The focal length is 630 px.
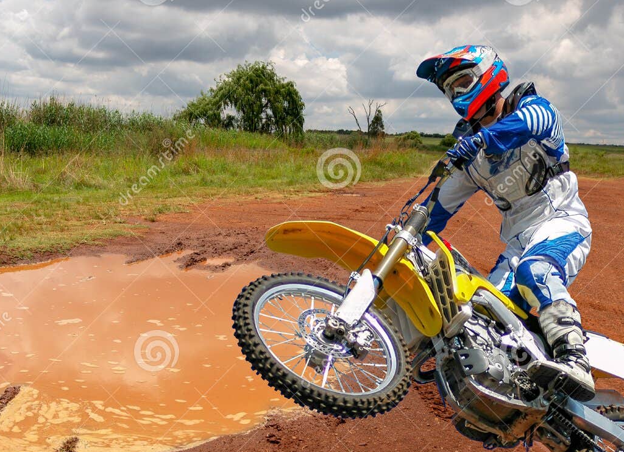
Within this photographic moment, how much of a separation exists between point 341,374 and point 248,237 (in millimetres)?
6608

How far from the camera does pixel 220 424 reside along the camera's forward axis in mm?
4528

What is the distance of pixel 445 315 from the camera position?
10.9 feet

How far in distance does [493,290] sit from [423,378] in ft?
2.04

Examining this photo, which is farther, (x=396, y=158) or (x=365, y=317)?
(x=396, y=158)

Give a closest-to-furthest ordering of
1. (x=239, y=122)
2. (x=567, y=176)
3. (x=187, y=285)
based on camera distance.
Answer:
(x=567, y=176) < (x=187, y=285) < (x=239, y=122)

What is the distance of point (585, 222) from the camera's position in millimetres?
3771

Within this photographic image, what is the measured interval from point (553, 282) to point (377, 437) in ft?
5.44

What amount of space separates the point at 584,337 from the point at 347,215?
9.25 m

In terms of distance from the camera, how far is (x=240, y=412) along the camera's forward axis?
4.71m

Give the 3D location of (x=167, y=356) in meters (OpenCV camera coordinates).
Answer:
(-1.32, 1.19, 5.58)

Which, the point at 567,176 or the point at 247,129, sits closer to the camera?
the point at 567,176

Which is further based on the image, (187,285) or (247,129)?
(247,129)

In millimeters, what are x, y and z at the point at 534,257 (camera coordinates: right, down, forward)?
(1216, 178, 3614)

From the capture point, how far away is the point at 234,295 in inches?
283

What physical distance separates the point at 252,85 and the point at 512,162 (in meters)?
42.1

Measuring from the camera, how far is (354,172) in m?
23.3

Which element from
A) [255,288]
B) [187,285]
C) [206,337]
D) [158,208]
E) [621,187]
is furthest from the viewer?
[621,187]

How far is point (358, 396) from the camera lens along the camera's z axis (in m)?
3.03

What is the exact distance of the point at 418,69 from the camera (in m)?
3.68

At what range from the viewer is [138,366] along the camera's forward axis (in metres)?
5.37

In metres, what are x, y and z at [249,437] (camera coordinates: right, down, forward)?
(-0.43, 1.46, 4.24)

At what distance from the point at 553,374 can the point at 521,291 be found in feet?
1.71
